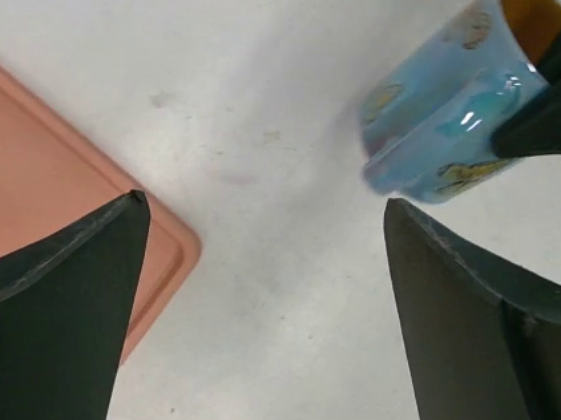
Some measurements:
<question>Would pulling the shell mug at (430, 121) to the right bring it closer to the centre of the photo?</question>
<answer>no</answer>
<question>If the camera panned left, would the shell mug's distance from the centre of the view grow?</question>
<answer>yes</answer>
<question>If arms enter from the left and right edges of the photo and the nearer arm always does the grasp, should the left arm take the blue handle?</question>
<answer>no</answer>
